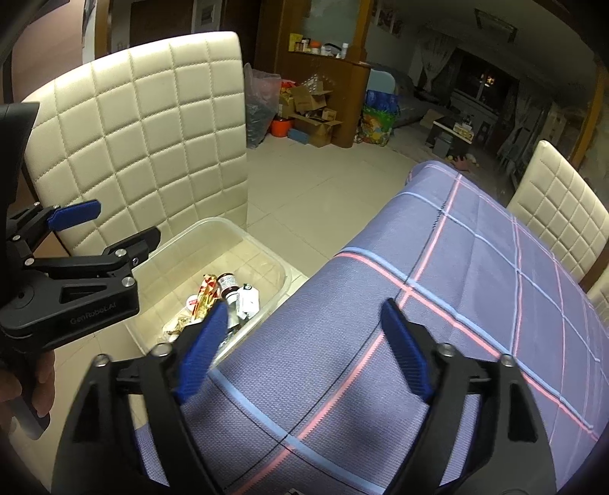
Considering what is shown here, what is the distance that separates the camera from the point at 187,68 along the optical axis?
25.4 cm

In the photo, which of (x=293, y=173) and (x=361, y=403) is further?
(x=293, y=173)

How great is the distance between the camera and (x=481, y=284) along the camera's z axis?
0.22 m

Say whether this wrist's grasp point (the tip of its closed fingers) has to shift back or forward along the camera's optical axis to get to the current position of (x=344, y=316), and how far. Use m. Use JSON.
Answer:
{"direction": "forward", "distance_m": 0.049}

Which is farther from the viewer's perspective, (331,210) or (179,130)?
(331,210)

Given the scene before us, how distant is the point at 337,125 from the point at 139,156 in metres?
2.08

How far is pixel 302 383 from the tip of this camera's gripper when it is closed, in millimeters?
59

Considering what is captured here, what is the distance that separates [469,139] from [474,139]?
260.8cm

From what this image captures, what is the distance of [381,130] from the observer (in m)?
2.20

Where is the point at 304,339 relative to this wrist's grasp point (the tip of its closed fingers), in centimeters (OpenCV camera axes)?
(0.0, 3.3, 3.3)

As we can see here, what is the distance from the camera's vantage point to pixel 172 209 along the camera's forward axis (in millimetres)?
381

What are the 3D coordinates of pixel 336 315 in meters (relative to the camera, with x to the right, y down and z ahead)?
(0.026, 0.056, 0.178)

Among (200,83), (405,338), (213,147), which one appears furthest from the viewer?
(213,147)

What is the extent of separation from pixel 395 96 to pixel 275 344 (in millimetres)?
2746

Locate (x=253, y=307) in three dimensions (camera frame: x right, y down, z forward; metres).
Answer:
(-0.085, 0.106, 0.378)

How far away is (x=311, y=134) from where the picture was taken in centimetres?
201.9

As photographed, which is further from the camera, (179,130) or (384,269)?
(179,130)

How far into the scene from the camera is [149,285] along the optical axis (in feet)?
1.30

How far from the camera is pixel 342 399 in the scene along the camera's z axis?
5.27 inches

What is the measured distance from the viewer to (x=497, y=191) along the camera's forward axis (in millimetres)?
2349

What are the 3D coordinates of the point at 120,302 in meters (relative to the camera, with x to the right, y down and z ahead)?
(-0.087, 0.027, 0.084)

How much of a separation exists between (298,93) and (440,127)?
194.7 cm

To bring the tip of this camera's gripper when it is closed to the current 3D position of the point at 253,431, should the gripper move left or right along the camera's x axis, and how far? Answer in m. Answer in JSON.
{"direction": "left", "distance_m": 0.033}

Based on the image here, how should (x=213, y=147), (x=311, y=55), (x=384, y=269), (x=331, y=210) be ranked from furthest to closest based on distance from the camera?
(x=311, y=55), (x=331, y=210), (x=213, y=147), (x=384, y=269)

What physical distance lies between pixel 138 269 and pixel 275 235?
95.1 centimetres

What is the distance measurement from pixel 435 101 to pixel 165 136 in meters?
5.83

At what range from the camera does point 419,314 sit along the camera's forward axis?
185 millimetres
